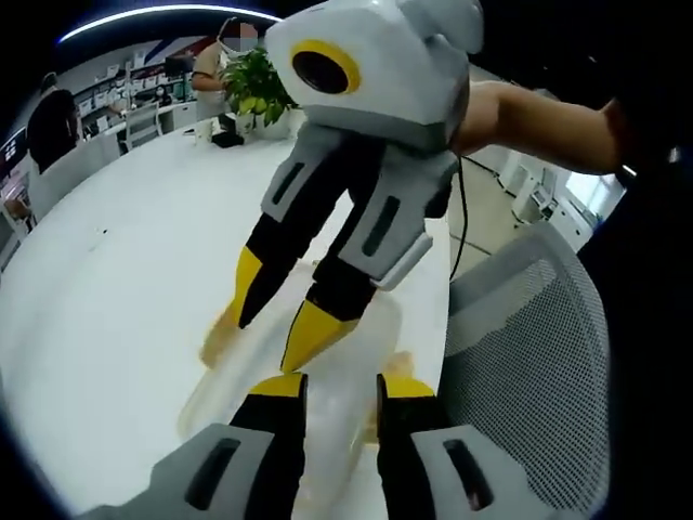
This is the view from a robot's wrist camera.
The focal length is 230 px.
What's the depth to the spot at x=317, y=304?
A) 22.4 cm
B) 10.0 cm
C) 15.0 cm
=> B
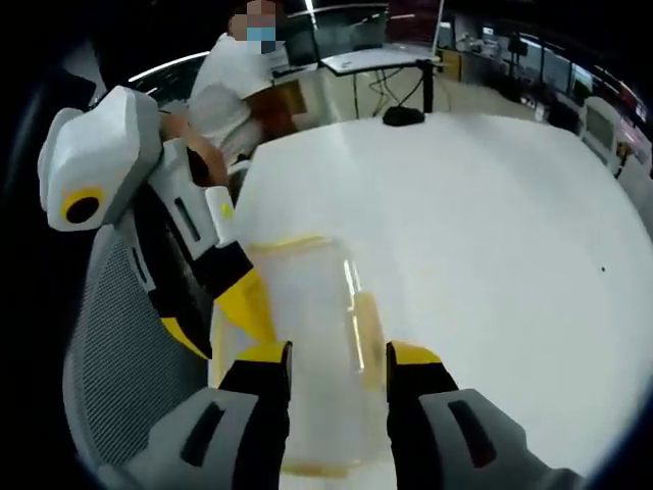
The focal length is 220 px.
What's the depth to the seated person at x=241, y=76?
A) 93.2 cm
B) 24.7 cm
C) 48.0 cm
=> C
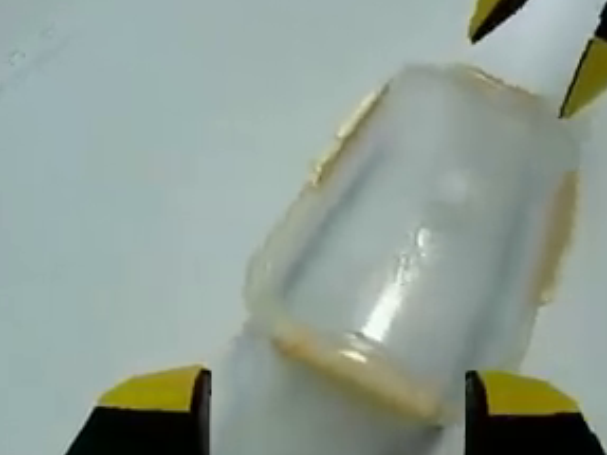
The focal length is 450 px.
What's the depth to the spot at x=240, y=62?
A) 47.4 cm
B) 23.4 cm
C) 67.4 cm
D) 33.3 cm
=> D
